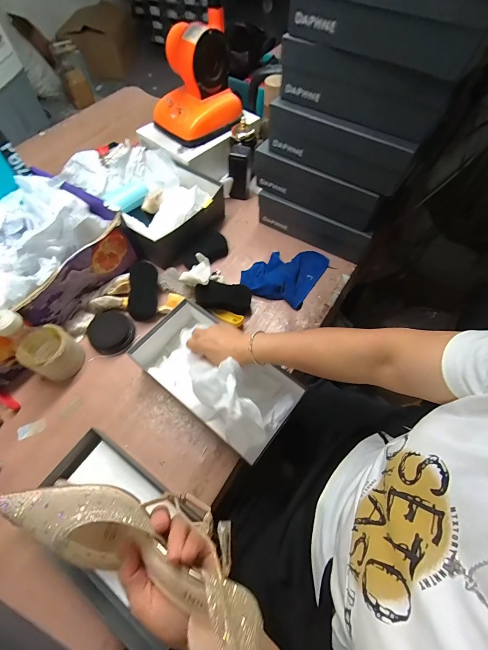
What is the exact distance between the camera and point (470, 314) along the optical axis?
31.78 inches

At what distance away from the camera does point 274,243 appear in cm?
78.8

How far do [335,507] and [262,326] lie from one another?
0.365 meters

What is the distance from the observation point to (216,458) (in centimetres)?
52.6

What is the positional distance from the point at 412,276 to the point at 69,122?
4.217ft

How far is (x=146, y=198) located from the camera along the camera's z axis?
738mm

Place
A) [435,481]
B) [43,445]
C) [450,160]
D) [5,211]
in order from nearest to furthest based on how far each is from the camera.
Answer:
[435,481] < [43,445] < [5,211] < [450,160]

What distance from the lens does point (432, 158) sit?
2.382 ft

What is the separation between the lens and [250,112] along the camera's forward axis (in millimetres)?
864

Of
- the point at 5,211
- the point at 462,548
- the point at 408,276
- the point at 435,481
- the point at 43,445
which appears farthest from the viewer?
the point at 408,276

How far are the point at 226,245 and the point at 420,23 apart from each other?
504 millimetres

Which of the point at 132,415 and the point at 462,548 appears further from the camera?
the point at 132,415

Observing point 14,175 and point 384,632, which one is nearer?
point 384,632

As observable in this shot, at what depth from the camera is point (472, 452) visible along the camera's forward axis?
0.228m

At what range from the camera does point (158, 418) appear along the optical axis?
1.869ft

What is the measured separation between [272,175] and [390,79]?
0.908ft

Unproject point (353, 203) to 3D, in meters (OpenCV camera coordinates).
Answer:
(0.232, -0.256, 0.621)

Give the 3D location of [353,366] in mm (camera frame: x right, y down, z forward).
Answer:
(152, 58, 411)

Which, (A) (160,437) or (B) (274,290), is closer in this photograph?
(A) (160,437)

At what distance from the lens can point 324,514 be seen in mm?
419

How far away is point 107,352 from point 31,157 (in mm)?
851

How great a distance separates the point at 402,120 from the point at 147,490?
81.8 cm

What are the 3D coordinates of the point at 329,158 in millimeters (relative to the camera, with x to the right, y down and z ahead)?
(173, -334, 592)
